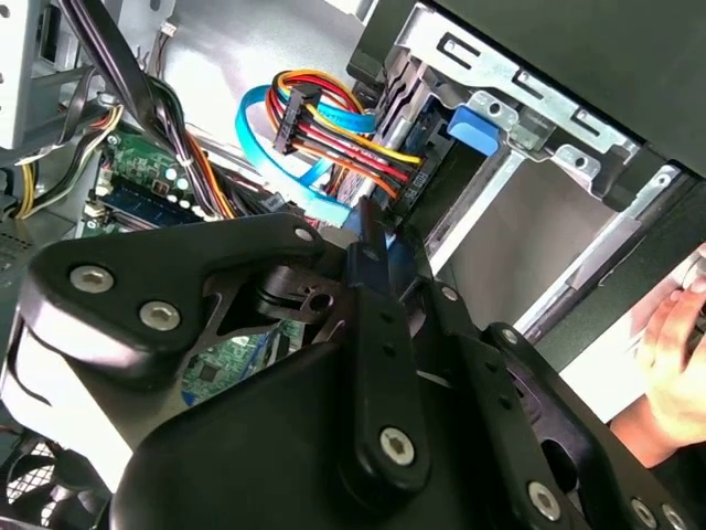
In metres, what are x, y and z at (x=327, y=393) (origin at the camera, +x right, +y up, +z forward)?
(-0.004, -0.023, 0.077)

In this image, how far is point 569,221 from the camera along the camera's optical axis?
0.646 feet

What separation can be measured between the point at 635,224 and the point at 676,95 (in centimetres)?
4.2

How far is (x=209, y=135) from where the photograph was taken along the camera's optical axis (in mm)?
305

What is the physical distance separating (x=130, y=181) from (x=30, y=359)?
10.67 inches

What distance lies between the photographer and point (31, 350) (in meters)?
0.069

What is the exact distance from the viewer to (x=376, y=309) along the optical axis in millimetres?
93

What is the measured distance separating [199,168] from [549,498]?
0.229 metres

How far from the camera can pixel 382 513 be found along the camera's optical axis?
61 mm

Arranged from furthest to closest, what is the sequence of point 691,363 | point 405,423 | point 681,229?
1. point 691,363
2. point 681,229
3. point 405,423

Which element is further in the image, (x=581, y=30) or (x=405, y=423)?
(x=581, y=30)

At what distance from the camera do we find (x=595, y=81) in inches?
4.73

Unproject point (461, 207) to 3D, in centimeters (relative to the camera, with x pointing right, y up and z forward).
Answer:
(4.1, 2.1, 16.3)

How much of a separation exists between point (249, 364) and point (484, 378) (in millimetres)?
325

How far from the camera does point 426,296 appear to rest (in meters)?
0.121

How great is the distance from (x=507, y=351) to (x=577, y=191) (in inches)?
4.82

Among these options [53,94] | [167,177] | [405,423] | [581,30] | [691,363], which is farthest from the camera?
[691,363]

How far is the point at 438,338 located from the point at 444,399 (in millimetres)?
21

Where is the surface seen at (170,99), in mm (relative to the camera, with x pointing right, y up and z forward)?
(-95, 85, 227)

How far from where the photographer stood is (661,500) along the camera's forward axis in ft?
0.271

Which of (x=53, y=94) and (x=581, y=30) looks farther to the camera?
(x=53, y=94)

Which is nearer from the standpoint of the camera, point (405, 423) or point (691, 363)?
point (405, 423)

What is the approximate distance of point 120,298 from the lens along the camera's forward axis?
6.8 cm
